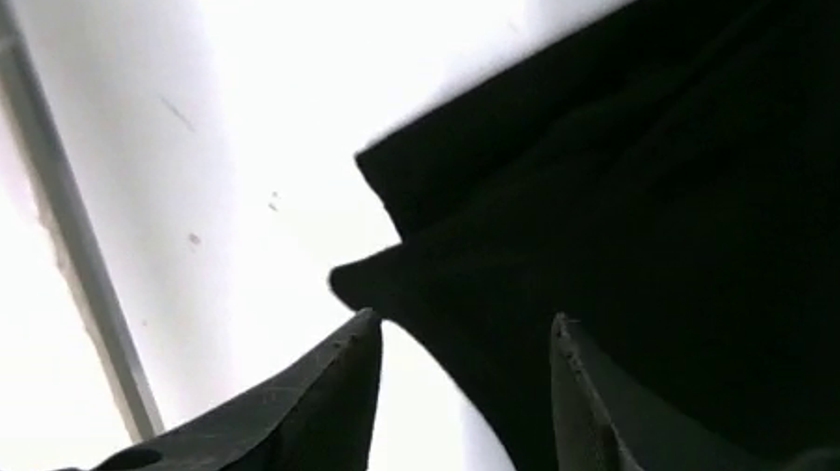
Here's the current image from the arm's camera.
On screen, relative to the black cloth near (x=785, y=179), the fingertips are lower.
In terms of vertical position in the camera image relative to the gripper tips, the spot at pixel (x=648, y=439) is further down.
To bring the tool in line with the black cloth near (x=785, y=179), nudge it right.
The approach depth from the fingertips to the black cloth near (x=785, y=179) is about 0.06 m.
